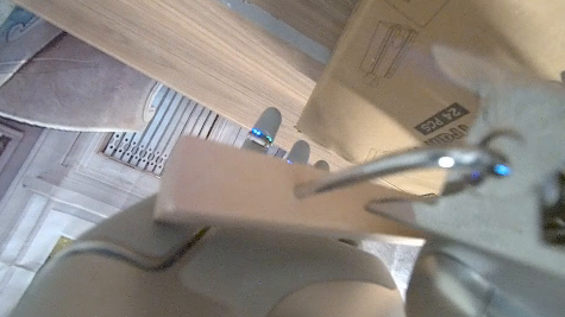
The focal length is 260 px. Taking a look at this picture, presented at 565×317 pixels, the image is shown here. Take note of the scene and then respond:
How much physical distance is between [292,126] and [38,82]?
382 mm

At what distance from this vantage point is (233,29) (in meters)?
0.254

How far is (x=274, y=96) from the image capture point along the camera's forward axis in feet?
1.067

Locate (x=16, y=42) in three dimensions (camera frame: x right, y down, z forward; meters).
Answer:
(-0.390, -0.160, 0.471)

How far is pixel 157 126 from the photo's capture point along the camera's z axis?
1.592 feet

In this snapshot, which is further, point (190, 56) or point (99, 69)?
point (99, 69)

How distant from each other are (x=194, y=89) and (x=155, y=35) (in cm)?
9.4

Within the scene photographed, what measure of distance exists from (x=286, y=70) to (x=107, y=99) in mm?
343

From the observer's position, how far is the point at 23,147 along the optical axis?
0.445 meters

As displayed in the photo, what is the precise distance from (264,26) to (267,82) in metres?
0.079

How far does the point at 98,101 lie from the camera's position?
468 millimetres

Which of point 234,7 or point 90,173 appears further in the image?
point 90,173

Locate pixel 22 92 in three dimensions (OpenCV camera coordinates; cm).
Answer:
(-36.8, -8.7, 45.0)

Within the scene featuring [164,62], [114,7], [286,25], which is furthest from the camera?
[164,62]

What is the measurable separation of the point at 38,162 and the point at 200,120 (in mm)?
225

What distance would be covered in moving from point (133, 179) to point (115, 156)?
4.5cm

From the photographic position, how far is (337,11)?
0.178 metres

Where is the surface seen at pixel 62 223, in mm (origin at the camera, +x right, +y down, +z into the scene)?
(-317, 90, 444)

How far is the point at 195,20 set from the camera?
0.274 meters

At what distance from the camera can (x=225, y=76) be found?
341 millimetres

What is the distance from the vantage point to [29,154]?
446 mm

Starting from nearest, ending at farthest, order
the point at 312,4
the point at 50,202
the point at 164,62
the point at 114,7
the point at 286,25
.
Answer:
the point at 312,4 < the point at 286,25 < the point at 114,7 < the point at 164,62 < the point at 50,202

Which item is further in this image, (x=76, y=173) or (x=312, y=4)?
(x=76, y=173)
